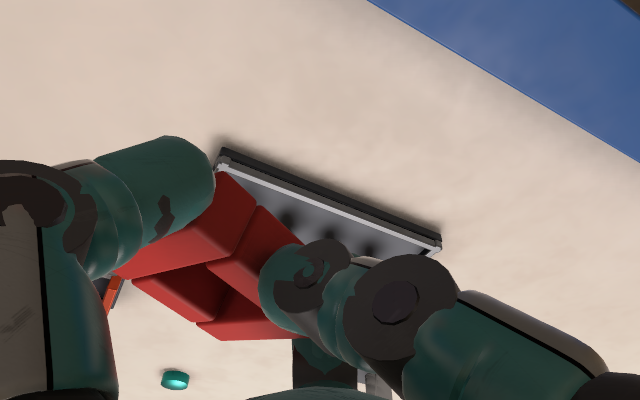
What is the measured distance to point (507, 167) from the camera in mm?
350

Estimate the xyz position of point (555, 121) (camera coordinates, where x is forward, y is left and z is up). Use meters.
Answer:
(0.318, -0.174, 0.058)

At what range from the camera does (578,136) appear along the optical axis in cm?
32.7

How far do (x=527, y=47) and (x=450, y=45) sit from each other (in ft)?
0.133

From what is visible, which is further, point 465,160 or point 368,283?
point 465,160

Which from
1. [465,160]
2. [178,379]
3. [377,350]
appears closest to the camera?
[377,350]

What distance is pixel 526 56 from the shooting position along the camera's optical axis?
0.228m

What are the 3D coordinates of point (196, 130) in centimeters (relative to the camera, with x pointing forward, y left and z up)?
(32.6, 9.4, 5.3)

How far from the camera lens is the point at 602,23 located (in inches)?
8.48

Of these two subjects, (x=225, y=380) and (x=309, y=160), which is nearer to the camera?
(x=309, y=160)

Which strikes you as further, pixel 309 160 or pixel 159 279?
pixel 309 160

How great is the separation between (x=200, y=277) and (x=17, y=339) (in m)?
0.099

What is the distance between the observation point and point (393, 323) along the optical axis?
76mm

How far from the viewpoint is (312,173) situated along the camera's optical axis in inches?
14.03

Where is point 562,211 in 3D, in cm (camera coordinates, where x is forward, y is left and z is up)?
(38.7, -21.9, -1.0)

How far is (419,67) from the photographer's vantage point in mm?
288

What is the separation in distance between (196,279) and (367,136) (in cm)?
20.9

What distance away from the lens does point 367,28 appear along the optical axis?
10.59 inches

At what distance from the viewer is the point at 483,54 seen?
0.747ft

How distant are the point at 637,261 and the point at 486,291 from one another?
0.492 feet

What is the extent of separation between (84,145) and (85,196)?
0.299 metres

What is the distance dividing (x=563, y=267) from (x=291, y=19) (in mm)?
374

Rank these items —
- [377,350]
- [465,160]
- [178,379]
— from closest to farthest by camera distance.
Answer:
[377,350], [465,160], [178,379]
